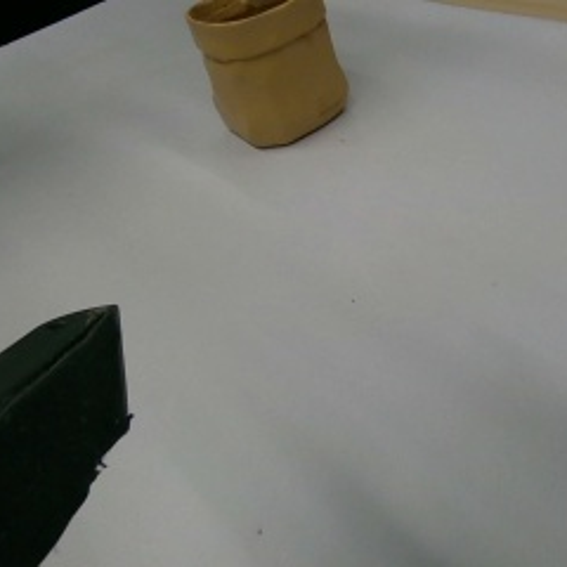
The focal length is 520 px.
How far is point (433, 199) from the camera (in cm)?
26.0
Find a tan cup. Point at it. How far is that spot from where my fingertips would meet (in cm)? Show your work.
Where the fingertips would meet: at (363, 313), depth ≈ 11.2 cm
Tan cup: at (277, 76), depth ≈ 28.7 cm
Forward = object depth - fingertip depth = 28.7 - 11.2 = 17.5 cm
Right of the fingertips ≈ -3.4 cm
Down from the fingertips ≈ -12.2 cm
Straight-line distance = √(forward² + right² + down²) = √(17.5² + (-3.4)² + (-12.2)²) = 21.6 cm
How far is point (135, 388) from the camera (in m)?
0.22
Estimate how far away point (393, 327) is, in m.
0.21
